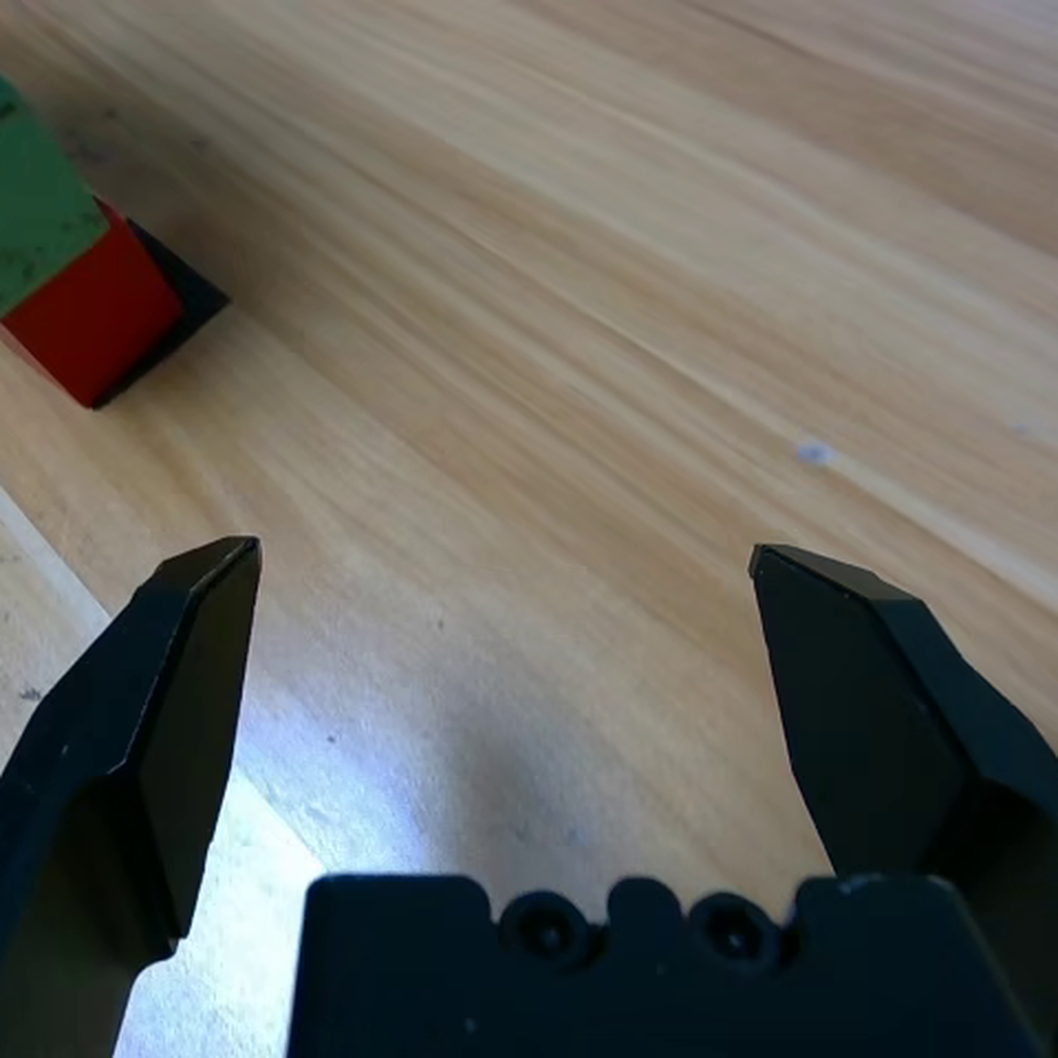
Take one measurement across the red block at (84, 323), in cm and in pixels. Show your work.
Physical size: about 4.1 cm
Edge pixels: (45, 369), (148, 252)
Size in the image = sqrt((148 - 45)^2 + (369 - 252)^2) = 156 px
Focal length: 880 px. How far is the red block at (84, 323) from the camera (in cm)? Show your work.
Distance = focal length * physical size / size in the image = 880 * 4.1 / 156 = 23.1 cm
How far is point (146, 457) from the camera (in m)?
0.234
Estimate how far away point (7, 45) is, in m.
0.332
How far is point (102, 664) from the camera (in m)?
0.092
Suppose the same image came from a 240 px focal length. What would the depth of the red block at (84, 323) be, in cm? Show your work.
Distance = focal length * physical size / size in the image = 240 * 4.1 / 156 = 6.3 cm
